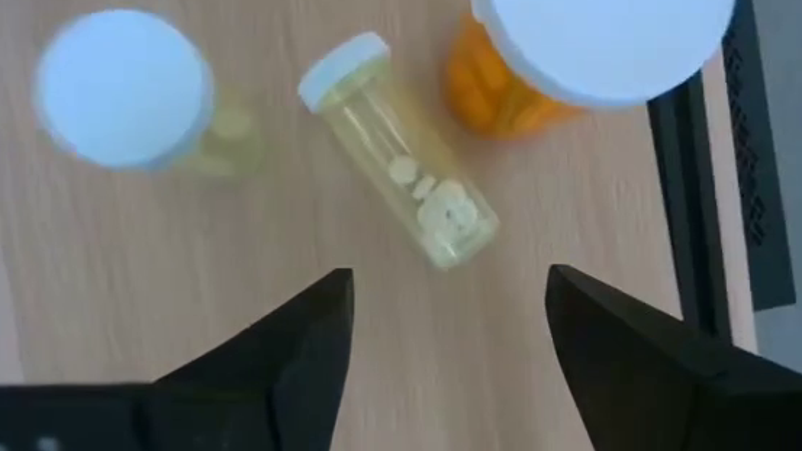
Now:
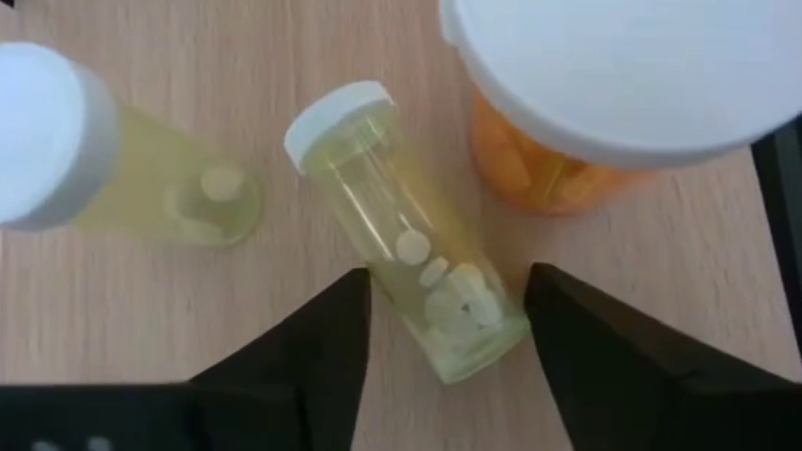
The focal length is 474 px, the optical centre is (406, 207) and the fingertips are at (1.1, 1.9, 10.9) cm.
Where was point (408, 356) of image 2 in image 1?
[399, 258]
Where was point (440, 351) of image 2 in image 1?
[433, 246]
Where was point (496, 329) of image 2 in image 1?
[475, 229]
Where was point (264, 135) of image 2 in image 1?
[258, 77]
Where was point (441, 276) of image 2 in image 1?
[429, 190]
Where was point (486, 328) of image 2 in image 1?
[466, 228]
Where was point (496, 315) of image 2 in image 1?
[474, 218]
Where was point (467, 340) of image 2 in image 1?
[454, 237]
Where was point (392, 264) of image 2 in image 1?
[391, 183]
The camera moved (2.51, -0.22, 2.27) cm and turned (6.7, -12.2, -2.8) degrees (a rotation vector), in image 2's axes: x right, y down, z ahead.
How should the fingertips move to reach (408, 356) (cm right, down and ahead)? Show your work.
Match in image 1: (399, 258)
Lens distortion: small
Without the rotation = (399, 258) rotated by (-6.7, 12.2, 2.8) degrees = (498, 319)
Parallax in x = 498 − 408 = 90 px
Pixels from centre = 498 − 406 = 92 px
Depth = (focal length × move right − pixels from centre × move ahead) ÷ parallax = (474 × 2.51 − 92 × 2.27) ÷ 90 = (1189.74 − 208.84) ÷ 90 = 980.9 ÷ 90 = 10.9 cm
Right of the camera = (x − centre x) × depth ÷ focal length = (408 − 406) × 10.9 ÷ 474 = 0.0 cm
Down from the camera = (y − centre y) × depth ÷ focal length = (356 − 207) × 10.9 ÷ 474 = 3.4 cm
Offset = (right, down, depth) − fingertips = (0.0, 3.4, 10.9) − (1.1, 1.9, 10.9) = (-1.1, 1.5, 0.0) cm
Is that point where the fingertips would close? maybe
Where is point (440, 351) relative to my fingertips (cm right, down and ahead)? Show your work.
Match in image 1: (433, 246)
Lens distortion: small
Without the rotation = (433, 246) rotated by (-6.7, 12.2, 2.8) degrees = (535, 309)
Parallax in x = 535 − 440 = 95 px
Pixels from centre = 535 − 406 = 129 px
Depth = (focal length × move right − pixels from centre × move ahead) ÷ parallax = (474 × 2.51 − 129 × 2.27) ÷ 95 = (1189.74 − 292.83) ÷ 95 = 896.91 ÷ 95 = 9.4 cm
Right of the camera = (x − centre x) × depth ÷ focal length = (440 − 406) × 9.4 ÷ 474 = 0.7 cm
Down from the camera = (y − centre y) × depth ÷ focal length = (351 − 207) × 9.4 ÷ 474 = 2.9 cm
Offset = (right, down, depth) − fingertips = (0.7, 2.9, 9.4) − (1.1, 1.9, 10.9) = (-0.4, 1.0, -1.5) cm
Is that point where the fingertips would close? yes
